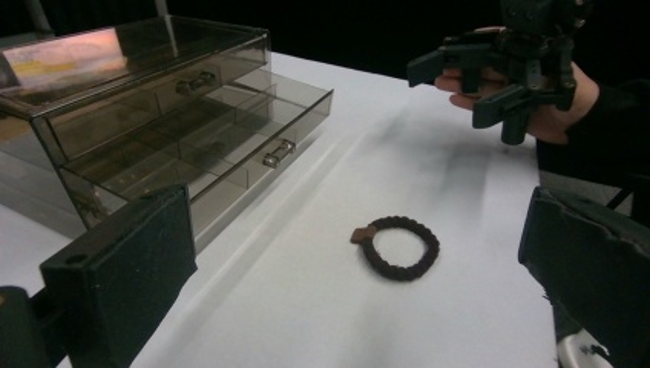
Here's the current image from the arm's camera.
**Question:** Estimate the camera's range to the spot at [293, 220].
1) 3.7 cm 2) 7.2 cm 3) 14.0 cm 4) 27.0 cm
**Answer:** 4

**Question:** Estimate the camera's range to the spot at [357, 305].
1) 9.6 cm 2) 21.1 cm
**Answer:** 2

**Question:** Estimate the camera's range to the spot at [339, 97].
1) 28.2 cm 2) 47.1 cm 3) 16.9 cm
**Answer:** 2

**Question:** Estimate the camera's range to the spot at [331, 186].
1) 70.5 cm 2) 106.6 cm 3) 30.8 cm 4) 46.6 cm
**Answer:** 3

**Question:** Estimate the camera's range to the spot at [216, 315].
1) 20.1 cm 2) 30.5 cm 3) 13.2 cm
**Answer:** 1

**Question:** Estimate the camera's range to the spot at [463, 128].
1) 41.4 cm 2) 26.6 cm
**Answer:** 1

